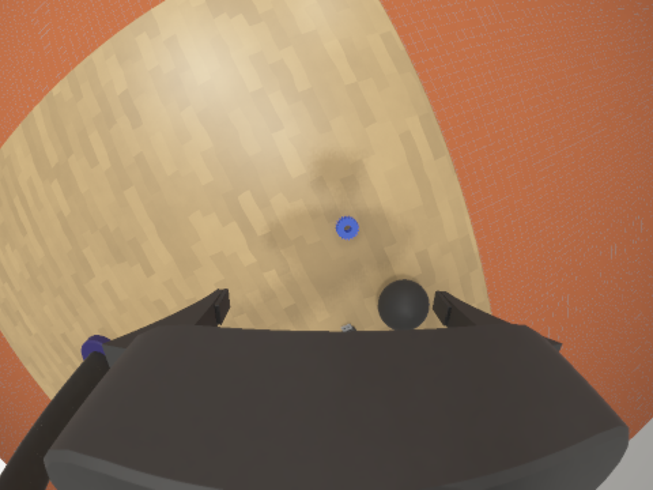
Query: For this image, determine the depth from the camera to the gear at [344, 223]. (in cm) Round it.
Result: ~37 centimeters.
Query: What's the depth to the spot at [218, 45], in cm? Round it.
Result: ~30 centimeters.
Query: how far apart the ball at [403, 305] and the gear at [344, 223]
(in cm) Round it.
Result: ~12 centimeters.
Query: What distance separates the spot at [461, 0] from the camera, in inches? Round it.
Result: ~32 inches.
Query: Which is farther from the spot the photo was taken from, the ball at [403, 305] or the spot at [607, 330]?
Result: The spot at [607, 330].
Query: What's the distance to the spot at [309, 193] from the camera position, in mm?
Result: ~368 millimeters.
